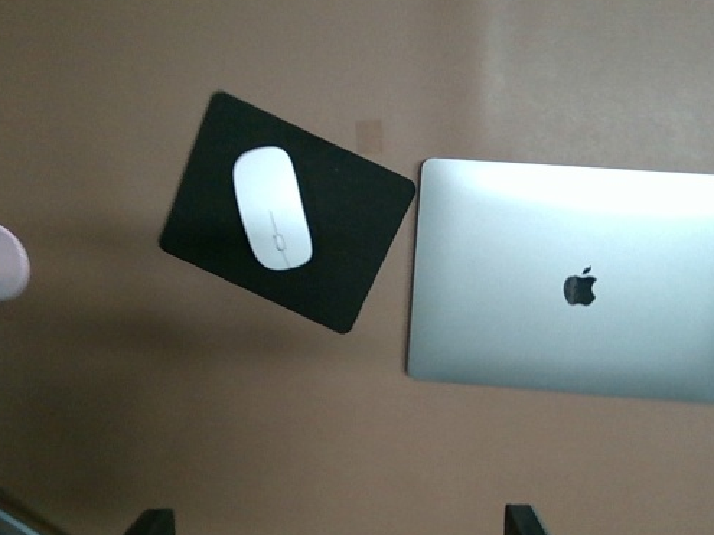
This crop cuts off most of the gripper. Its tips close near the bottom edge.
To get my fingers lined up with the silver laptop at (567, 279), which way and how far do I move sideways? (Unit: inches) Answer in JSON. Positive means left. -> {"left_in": -7.2}
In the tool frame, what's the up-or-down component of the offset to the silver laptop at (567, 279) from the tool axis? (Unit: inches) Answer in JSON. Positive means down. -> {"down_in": -2.3}
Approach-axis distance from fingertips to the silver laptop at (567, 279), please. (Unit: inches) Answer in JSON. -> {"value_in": 13.9}
